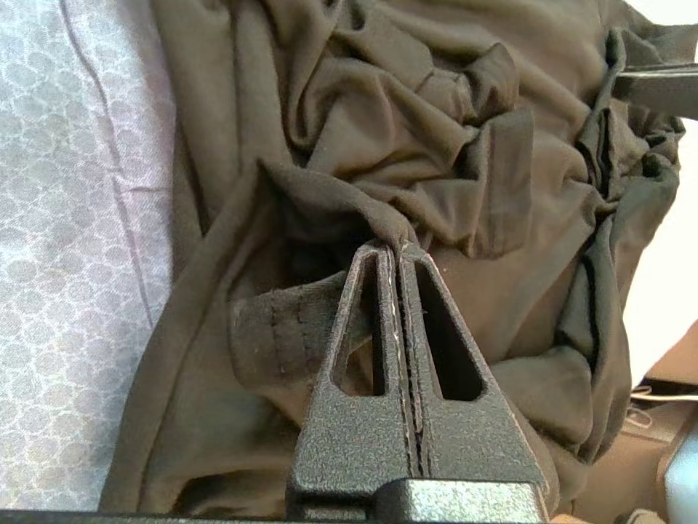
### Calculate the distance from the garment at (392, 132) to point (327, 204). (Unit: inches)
2.1

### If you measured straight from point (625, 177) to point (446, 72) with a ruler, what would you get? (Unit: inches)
5.9

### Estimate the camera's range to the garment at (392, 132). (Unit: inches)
6.9

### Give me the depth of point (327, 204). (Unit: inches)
5.4

